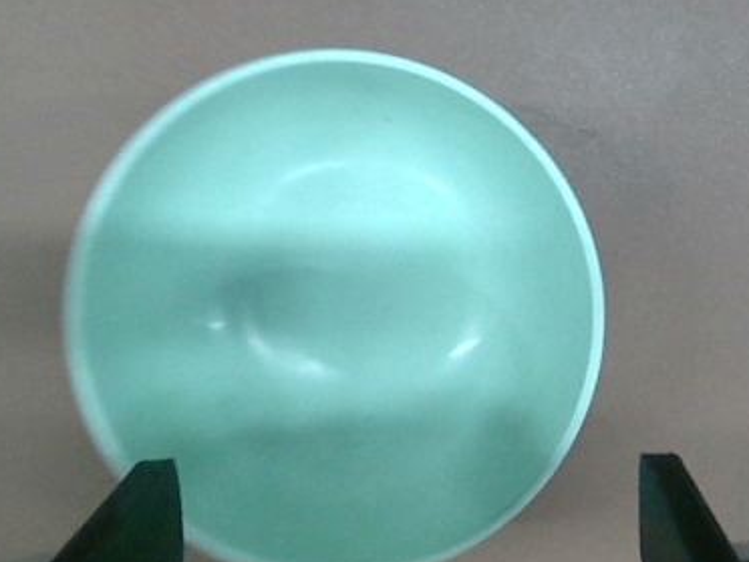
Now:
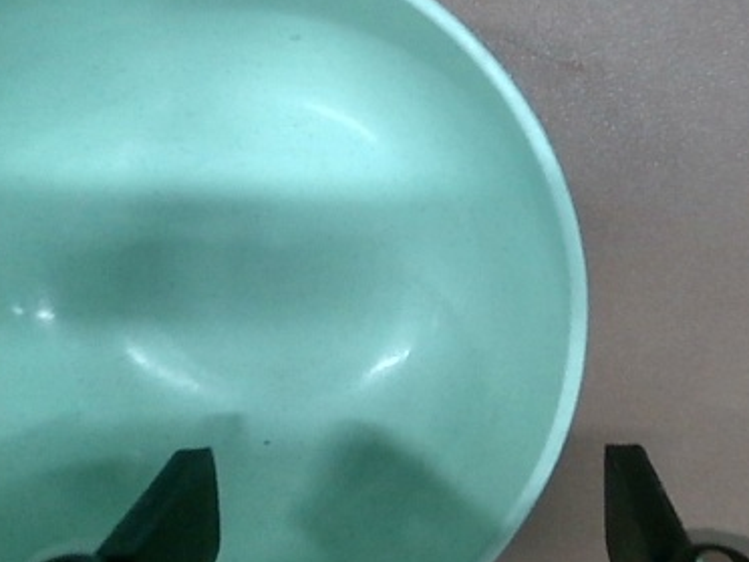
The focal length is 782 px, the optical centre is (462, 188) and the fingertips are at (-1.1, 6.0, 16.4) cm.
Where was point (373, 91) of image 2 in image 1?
[443, 155]
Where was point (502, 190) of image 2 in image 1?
[540, 228]
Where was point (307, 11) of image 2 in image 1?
[398, 104]
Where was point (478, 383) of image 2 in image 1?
[523, 369]
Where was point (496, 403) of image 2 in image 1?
[536, 383]
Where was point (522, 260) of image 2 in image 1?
[556, 277]
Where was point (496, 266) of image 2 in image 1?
[537, 282]
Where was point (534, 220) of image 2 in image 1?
[564, 249]
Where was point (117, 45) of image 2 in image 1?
[268, 130]
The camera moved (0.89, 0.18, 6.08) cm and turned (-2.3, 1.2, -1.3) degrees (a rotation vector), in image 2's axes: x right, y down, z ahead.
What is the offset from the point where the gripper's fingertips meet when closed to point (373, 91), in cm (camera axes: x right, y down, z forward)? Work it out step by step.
Match in image 1: (443, 155)
Lens distortion: small
Corrected for the turn = (443, 155) rotated by (2.3, -1.2, 1.3) degrees = (428, 123)
Parallax in x = 428 − 373 = 55 px
Pixels from centre = 428 − 462 = -34 px
Depth = (focal length × move right − pixels from centre × move ahead) / parallax = (782 × 0.89 − (-34) × 6.08) / 55 = (695.98 − (-206.72)) / 55 = 902.7 / 55 = 16.4 cm
Right of the camera = (x − centre x) × depth / focal length = (373 − 462) × 16.4 / 782 = -1.9 cm
Down from the camera = (y − centre y) × depth / focal length = (91 − 188) × 16.4 / 782 = -2.0 cm
Offset = (right, down, depth) − fingertips = (-1.9, -2.0, 16.4) − (-1.1, 6.0, 16.4) = (-0.8, -8.0, 0.0) cm
Between the fingers? no
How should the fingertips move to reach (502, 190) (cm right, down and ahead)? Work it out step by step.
Match in image 1: (540, 228)
Lens distortion: small
Corrected for the turn = (540, 228) rotated by (2.3, -1.2, 1.3) degrees = (523, 198)
Parallax in x = 523 − 502 = 21 px
Pixels from centre = 523 − 462 = 61 px
Depth = (focal length × move right − pixels from centre × move ahead) / parallax = (782 × 0.89 − 61 × 6.08) / 21 = (695.98 − 370.88) / 21 = 325.1 / 21 = 15.5 cm
Right of the camera = (x − centre x) × depth / focal length = (502 − 462) × 15.5 / 782 = 0.8 cm
Down from the camera = (y − centre y) × depth / focal length = (190 − 188) × 15.5 / 782 = 0.0 cm
Offset = (right, down, depth) − fingertips = (0.8, 0.0, 15.5) − (-1.1, 6.0, 16.4) = (1.9, -6.0, -0.9) cm
Between the fingers? no
